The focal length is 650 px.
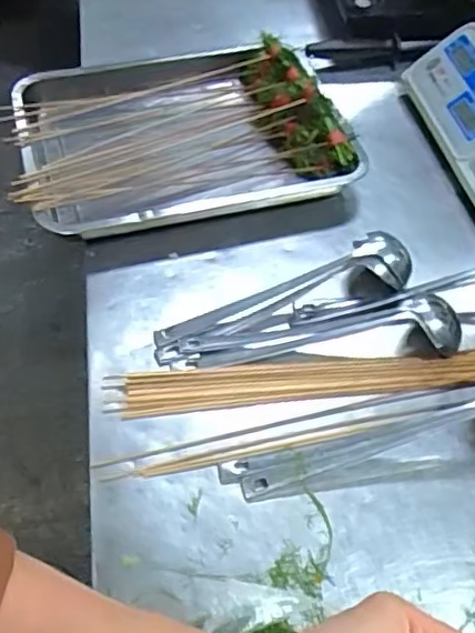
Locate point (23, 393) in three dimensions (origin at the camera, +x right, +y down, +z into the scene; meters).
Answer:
(-0.494, 0.178, 1.455)

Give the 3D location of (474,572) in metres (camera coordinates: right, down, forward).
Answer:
(0.191, 0.208, 0.545)

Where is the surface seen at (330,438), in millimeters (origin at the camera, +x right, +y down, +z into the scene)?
(83, 111, 598)

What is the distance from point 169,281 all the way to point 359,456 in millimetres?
272

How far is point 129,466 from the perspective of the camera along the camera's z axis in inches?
22.48

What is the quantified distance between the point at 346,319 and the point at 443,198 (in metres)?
0.255

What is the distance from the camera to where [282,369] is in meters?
0.634

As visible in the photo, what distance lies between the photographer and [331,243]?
0.755 meters

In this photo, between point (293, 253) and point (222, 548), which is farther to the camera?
point (293, 253)

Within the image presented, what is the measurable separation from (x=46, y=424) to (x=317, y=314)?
0.925 meters

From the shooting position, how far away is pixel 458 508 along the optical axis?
0.581m

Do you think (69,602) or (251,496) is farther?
(251,496)

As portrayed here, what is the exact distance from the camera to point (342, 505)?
0.571 meters

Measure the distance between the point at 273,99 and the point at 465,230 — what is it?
28.5cm

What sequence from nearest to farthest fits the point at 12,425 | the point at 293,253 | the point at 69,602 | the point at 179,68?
the point at 69,602 → the point at 293,253 → the point at 179,68 → the point at 12,425

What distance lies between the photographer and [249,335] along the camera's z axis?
657mm

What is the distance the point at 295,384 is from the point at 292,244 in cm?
19.1

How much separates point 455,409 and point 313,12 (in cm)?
72.0

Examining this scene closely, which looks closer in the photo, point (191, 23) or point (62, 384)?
point (191, 23)

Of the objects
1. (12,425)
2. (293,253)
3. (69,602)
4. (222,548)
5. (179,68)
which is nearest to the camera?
(69,602)

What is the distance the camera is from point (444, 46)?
85.7 cm

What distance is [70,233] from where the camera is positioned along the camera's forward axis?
68.1cm

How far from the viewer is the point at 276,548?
545 mm
